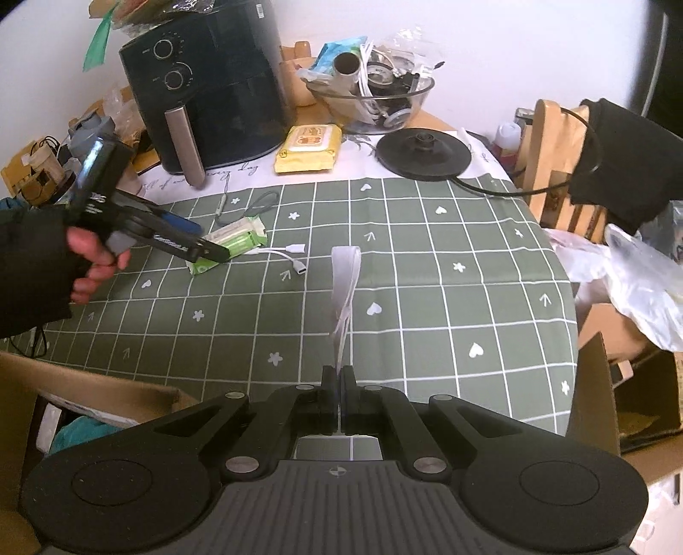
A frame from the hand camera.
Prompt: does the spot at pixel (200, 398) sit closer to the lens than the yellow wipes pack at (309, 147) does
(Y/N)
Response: Y

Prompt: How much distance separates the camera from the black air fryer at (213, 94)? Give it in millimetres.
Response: 380 millimetres

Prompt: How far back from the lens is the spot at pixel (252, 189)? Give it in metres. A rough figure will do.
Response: 0.46 metres

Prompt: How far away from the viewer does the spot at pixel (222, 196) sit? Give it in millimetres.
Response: 458 millimetres

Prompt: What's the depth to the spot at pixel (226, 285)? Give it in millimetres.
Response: 356 millimetres

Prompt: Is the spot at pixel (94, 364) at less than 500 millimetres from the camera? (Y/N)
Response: Y

